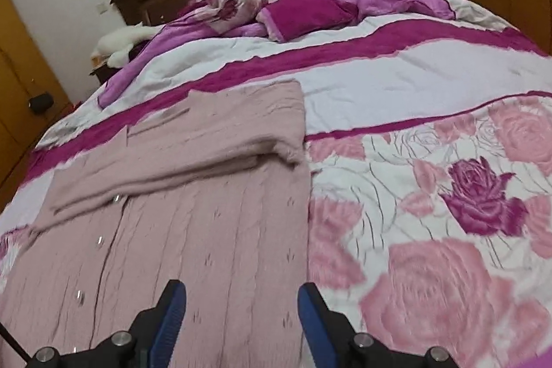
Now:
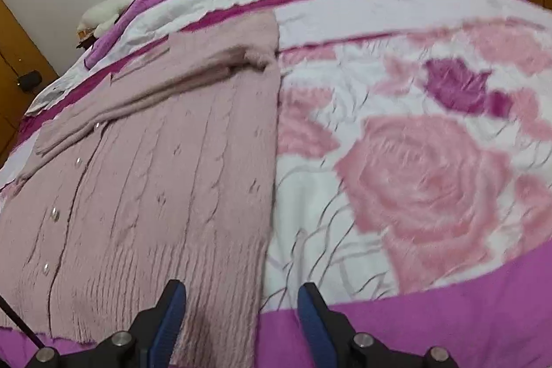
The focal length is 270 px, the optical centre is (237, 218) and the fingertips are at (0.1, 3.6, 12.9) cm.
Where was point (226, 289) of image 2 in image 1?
out of view
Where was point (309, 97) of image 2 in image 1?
[339, 215]
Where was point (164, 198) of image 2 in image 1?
[199, 313]
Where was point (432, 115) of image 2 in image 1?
[452, 238]
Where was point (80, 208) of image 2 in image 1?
[108, 299]
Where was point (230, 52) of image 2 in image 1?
[258, 142]
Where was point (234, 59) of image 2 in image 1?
[263, 149]
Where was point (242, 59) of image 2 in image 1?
[270, 150]
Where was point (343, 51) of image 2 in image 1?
[372, 147]
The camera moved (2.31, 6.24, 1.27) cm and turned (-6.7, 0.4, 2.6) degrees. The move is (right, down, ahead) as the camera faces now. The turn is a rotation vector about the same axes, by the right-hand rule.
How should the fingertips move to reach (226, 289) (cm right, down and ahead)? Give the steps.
In image 1: out of view, so can't triangulate
Estimated depth ~ 13.4 cm
Right of the camera = (x - centre x) * depth / focal length = (226 - 237) * 13.4 / 270 = -0.5 cm
Down from the camera = (y - centre y) * depth / focal length = (289 - 218) * 13.4 / 270 = 3.5 cm
Offset = (right, down, depth) - fingertips = (-0.5, 3.5, 13.4) - (0.1, 3.6, 12.9) = (-0.6, -0.1, 0.5) cm
If I closed now, would that point be between the fingertips? yes
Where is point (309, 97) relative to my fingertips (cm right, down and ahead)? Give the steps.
In image 1: (339, 215)
Lens distortion: too large to triangulate
Estimated depth ~ 18.9 cm
Right of the camera ~ 5.6 cm
Down from the camera ~ -9.4 cm
Offset = (right, down, depth) - fingertips = (5.6, -9.4, 18.9) - (0.1, 3.6, 12.9) = (5.5, -13.0, 6.0) cm
If I closed now, would that point be between the fingertips? no
